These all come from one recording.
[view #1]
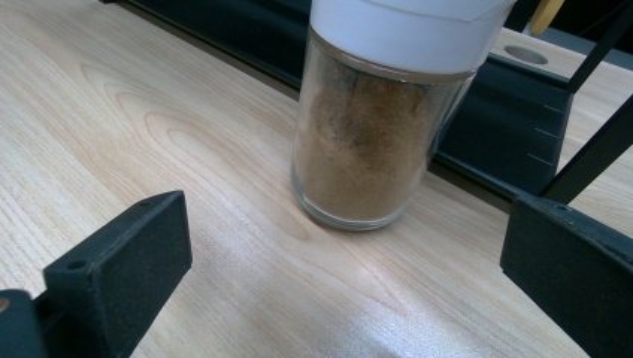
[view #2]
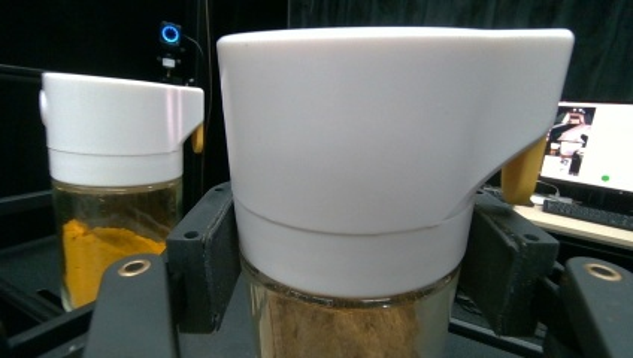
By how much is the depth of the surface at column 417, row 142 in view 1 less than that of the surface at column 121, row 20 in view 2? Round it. 90 cm.
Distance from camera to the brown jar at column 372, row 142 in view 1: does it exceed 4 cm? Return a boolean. True
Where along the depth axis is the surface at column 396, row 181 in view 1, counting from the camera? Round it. About 10 cm.
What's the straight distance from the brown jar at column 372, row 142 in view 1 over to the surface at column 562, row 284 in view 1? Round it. About 5 cm.
